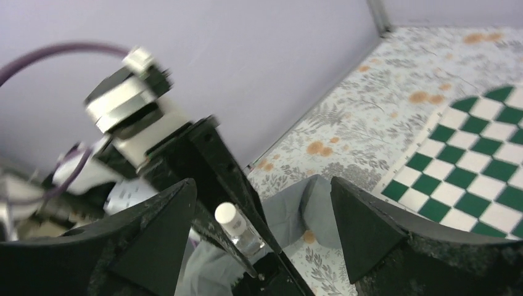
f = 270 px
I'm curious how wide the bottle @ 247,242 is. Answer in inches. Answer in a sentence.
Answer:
From the image, the width of the bottle @ 247,242 is estimated at 0.7 in.
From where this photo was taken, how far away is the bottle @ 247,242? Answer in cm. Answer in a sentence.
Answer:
The depth of the bottle @ 247,242 is 21.0 cm.
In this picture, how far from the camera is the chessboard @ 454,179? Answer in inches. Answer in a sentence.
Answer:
Seen from the camera, the chessboard @ 454,179 lies at a depth of 17.8 in.
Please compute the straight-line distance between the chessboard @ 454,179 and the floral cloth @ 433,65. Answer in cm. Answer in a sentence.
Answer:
The Euclidean distance from the chessboard @ 454,179 to the floral cloth @ 433,65 measures 33.3 cm.
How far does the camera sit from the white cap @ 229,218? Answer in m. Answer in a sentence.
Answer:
Seen from the camera, the white cap @ 229,218 lies at a depth of 0.186 m.
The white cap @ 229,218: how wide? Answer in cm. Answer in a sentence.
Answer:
In reality, the white cap @ 229,218 is 1.5 cm wide.
